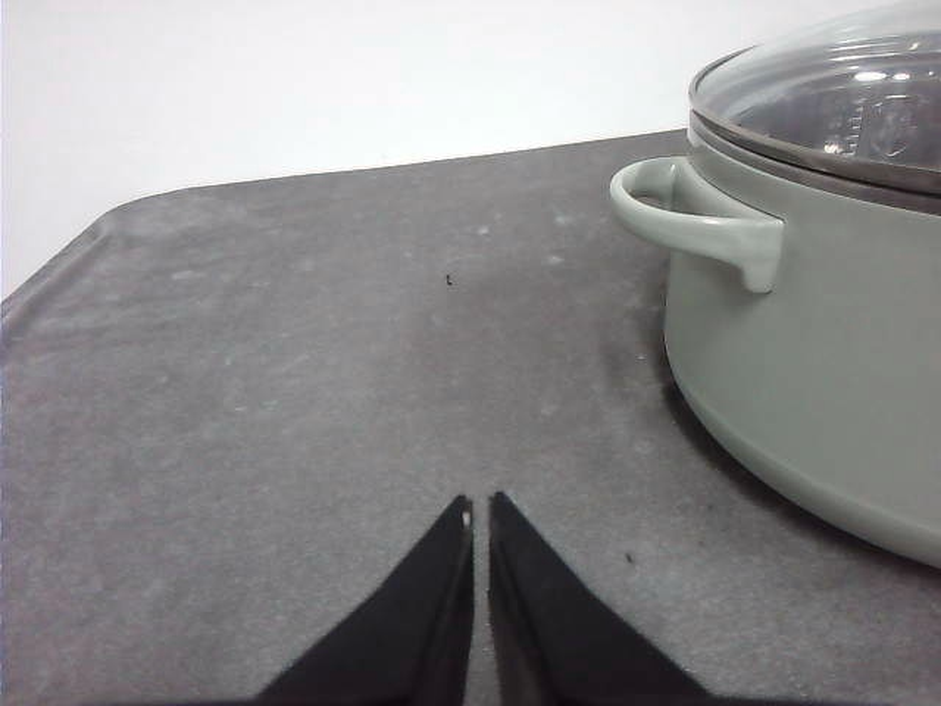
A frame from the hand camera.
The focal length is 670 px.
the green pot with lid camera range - 7.9 in
